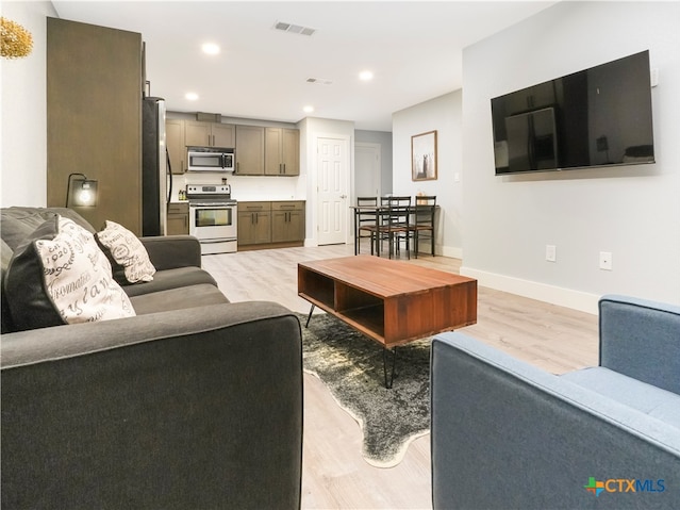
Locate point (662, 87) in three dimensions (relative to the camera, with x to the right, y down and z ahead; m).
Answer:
(2.06, -1.07, 2.50)

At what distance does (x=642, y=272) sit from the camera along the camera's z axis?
2.67 meters

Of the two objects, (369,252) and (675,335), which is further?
(369,252)

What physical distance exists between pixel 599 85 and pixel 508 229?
135cm

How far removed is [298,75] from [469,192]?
2.54 m

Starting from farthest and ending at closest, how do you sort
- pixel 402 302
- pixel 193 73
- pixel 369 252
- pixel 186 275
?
1. pixel 369 252
2. pixel 193 73
3. pixel 186 275
4. pixel 402 302

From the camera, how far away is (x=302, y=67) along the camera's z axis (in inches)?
180

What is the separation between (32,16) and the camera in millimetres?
2530

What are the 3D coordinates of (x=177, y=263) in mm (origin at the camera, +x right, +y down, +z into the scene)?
(-1051, 55, 2539)

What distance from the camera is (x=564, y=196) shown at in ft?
10.4

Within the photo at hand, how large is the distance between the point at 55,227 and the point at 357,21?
3200mm

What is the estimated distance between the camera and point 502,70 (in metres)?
3.60

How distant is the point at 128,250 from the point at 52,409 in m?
1.61

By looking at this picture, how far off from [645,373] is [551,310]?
7.36 ft

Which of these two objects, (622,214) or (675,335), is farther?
(622,214)

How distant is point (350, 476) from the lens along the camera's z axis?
1241 millimetres

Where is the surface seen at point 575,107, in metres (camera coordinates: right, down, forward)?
(1.73, -1.09, 2.89)

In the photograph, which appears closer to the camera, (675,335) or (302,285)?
(675,335)

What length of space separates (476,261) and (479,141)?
1213 millimetres

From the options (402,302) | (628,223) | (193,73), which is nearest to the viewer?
(402,302)

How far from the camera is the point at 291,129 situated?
7.43m

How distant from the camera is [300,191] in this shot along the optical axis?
25.1ft

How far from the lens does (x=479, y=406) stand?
2.42ft
